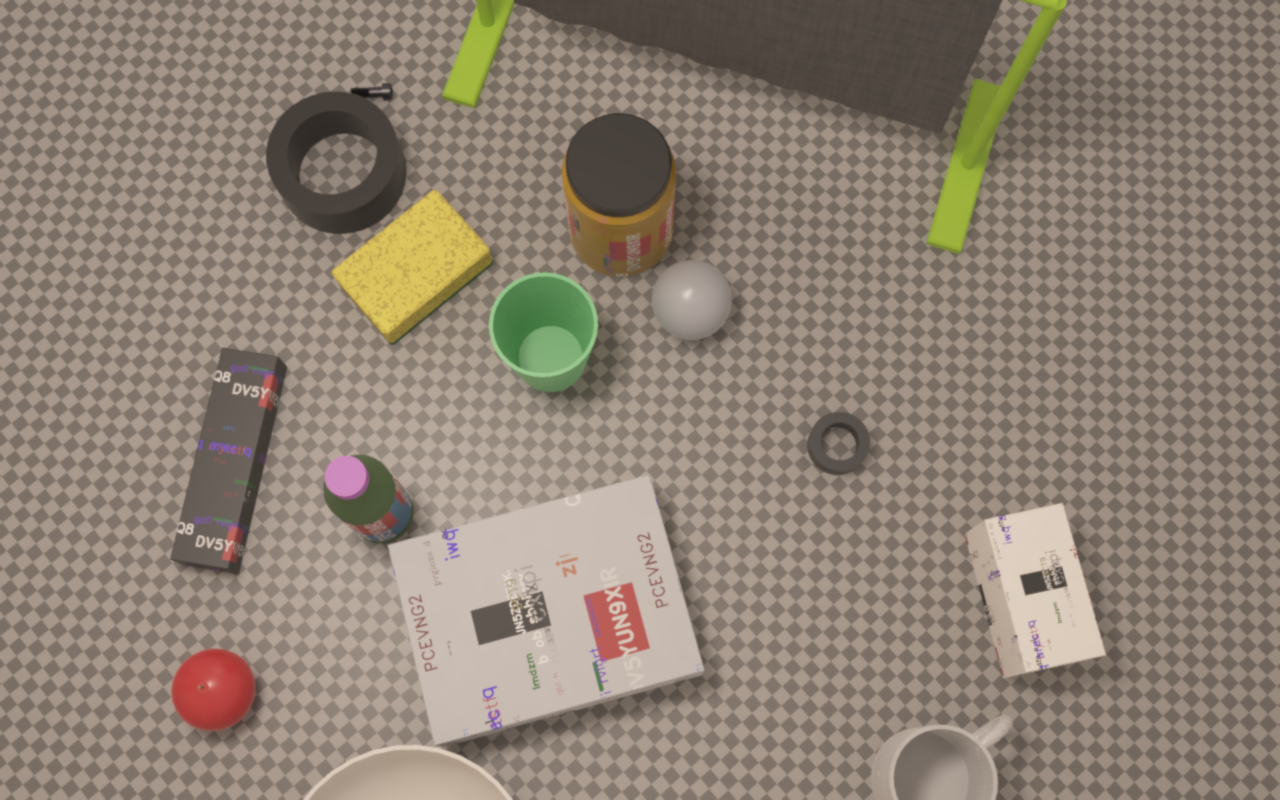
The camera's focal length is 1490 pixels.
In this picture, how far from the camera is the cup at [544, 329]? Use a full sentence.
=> As far as I can tell, the cup at [544, 329] is 1.267 m from the camera.
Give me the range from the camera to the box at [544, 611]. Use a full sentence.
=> The z-distance from the camera to the box at [544, 611] is 1.152 m.
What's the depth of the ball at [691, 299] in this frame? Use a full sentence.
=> The estimated depth of the ball at [691, 299] from the camera is 1.209 m.
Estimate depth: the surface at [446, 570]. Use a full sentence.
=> Measured from the camera, the surface at [446, 570] is 1.160 m away.
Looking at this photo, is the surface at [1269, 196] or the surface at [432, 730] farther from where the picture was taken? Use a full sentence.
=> Of the surface at [1269, 196] and the surface at [432, 730], the more distant from the viewpoint is the surface at [1269, 196].
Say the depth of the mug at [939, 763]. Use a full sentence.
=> In camera coordinates, the mug at [939, 763] has a depth of 1.181 m.
